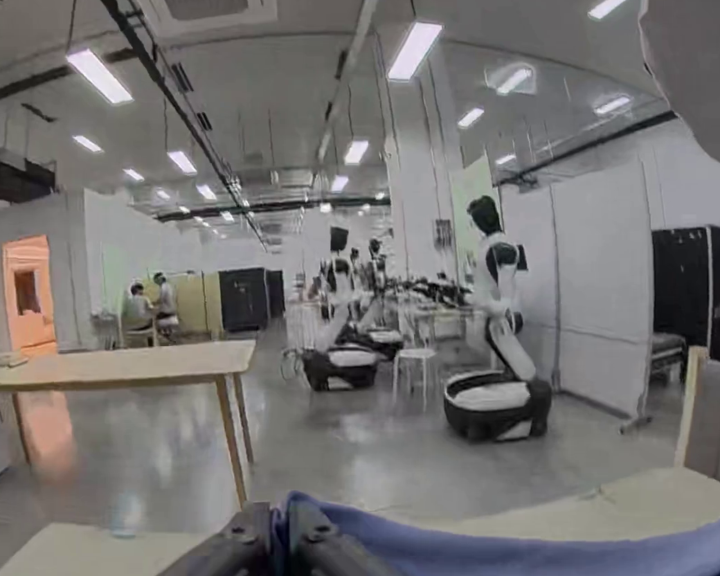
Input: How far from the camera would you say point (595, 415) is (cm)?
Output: Around 258 centimetres
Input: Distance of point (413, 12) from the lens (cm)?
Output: Around 471 centimetres
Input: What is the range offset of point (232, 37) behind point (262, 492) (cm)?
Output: Around 340 centimetres
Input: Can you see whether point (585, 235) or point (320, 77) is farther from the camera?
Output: Point (320, 77)
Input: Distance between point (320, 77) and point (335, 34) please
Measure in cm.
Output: Around 132 centimetres
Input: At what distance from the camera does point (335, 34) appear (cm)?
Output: Around 557 centimetres
